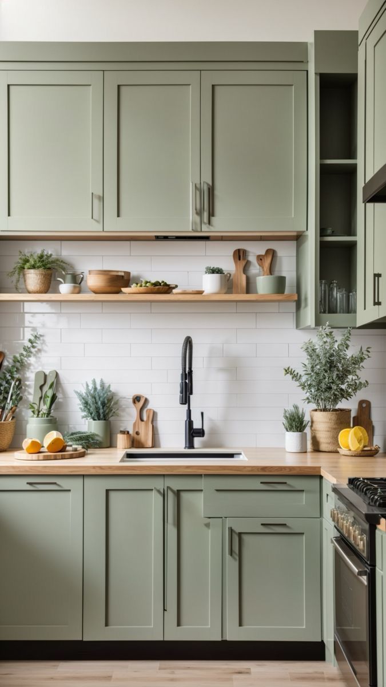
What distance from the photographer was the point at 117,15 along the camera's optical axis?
12.0 ft

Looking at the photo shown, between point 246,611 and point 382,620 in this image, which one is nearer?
point 382,620

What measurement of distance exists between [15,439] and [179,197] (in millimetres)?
1611

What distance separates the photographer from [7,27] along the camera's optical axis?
363cm

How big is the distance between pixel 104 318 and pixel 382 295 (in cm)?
160

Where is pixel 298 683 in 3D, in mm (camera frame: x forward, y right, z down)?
(2725, 454, 1456)

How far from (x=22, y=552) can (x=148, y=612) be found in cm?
64

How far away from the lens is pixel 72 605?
114 inches

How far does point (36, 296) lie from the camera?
132 inches

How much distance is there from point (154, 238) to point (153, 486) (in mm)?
1373

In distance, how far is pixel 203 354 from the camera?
3.58m

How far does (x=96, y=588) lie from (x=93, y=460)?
57cm

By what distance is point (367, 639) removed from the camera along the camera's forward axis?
78.7 inches

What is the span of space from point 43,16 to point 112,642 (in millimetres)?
3356

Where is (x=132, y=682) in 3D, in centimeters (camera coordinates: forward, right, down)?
(274, -26, 146)

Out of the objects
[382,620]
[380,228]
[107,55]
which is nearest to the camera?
[382,620]

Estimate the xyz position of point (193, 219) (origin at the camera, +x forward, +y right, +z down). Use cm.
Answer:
(321, 0, -63)

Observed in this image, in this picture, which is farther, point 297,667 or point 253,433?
point 253,433

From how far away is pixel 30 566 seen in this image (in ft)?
9.50

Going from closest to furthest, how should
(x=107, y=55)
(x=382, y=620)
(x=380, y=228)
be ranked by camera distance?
(x=382, y=620) → (x=380, y=228) → (x=107, y=55)

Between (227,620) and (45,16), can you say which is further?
(45,16)

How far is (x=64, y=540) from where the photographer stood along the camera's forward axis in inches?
115

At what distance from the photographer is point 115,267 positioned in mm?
3586
